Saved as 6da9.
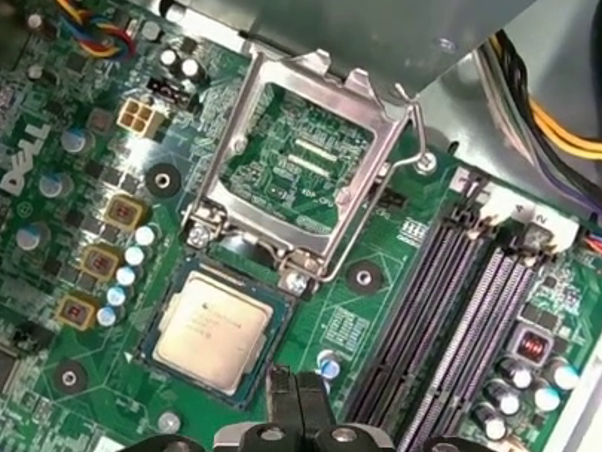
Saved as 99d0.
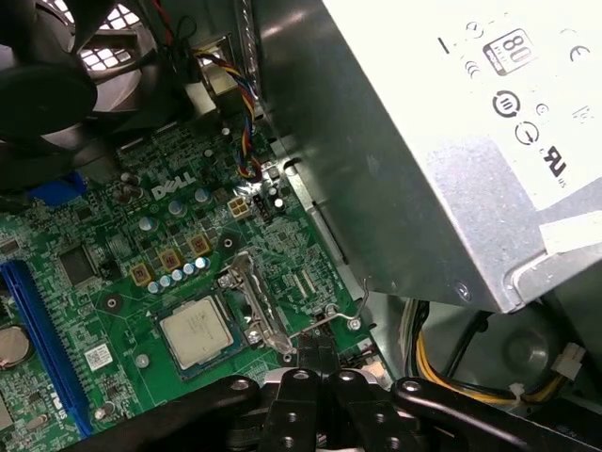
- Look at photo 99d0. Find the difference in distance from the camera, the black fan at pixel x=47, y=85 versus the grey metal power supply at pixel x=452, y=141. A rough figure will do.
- 4 cm.
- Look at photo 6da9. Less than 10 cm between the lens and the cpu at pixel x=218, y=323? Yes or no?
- No.
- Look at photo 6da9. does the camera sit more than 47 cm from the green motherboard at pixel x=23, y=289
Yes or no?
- No.
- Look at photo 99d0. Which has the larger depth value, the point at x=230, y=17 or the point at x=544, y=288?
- The point at x=230, y=17.
